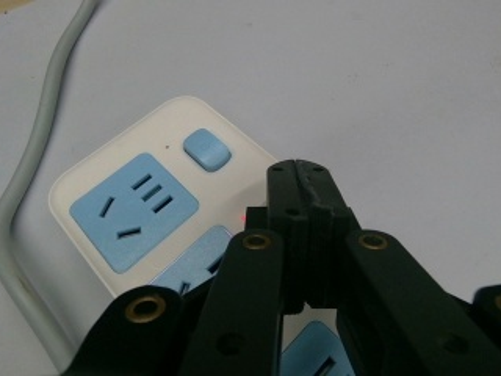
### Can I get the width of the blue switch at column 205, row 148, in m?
~0.012 meters

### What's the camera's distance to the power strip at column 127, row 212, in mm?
~116 millimeters

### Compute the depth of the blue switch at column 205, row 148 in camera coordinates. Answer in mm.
~125 millimeters

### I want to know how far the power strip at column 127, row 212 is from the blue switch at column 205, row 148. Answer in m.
~0.035 meters

